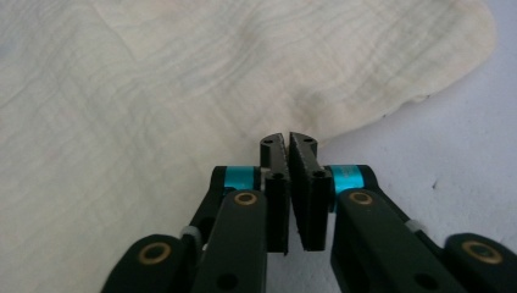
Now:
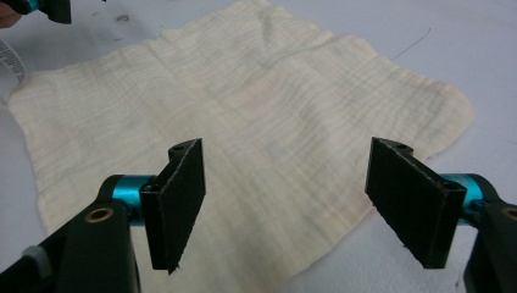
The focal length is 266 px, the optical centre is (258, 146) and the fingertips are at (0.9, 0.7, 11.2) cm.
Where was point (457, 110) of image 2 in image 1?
[473, 35]
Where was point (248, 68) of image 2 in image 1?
out of view
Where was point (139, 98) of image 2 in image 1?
[12, 8]
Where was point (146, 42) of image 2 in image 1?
out of view
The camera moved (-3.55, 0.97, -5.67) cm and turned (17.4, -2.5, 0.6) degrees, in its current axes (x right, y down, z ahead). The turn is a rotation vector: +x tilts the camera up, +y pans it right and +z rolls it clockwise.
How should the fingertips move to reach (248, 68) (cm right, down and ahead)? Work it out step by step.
In image 1: out of view, so can't triangulate
Depth by eye ≈ 24.9 cm
Right of the camera = (x − centre x) × depth / focal length = (248 − 258) × 24.9 / 266 = -0.9 cm
Down from the camera = (y − centre y) × depth / focal length = (68 − 146) × 24.9 / 266 = -7.3 cm
Offset = (right, down, depth) − fingertips = (-0.9, -7.3, 24.9) − (0.9, 0.7, 11.2) = (-1.8, -8.0, 13.7) cm
Between the fingers? no
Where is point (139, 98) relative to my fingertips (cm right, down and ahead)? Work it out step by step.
In image 1: (12, 8)
Lens distortion: small
With the camera's turn undone = (12, 8) rotated by (-17.4, 2.5, -0.6) degrees = (54, 104)
Shift in x = 54 − 139 = -85 px
Pixels from centre = 54 − 258 = -204 px
Depth = (focal length × move right − pixels from centre × move ahead) / shift = (266 × (-3.55) − (-204) × (-5.67)) / (-85) = (-944.3 − 1156.68) / (-85) = -2100.98 / (-85) = 24.7 cm
Right of the camera = (x − centre x) × depth / focal length = (139 − 258) × 24.7 / 266 = -11.0 cm
Down from the camera = (y − centre y) × depth / focal length = (98 − 146) × 24.7 / 266 = -4.5 cm
Offset = (right, down, depth) − fingertips = (-11.0, -4.5, 24.7) − (0.9, 0.7, 11.2) = (-11.9, -5.2, 13.5) cm
Between the fingers? no
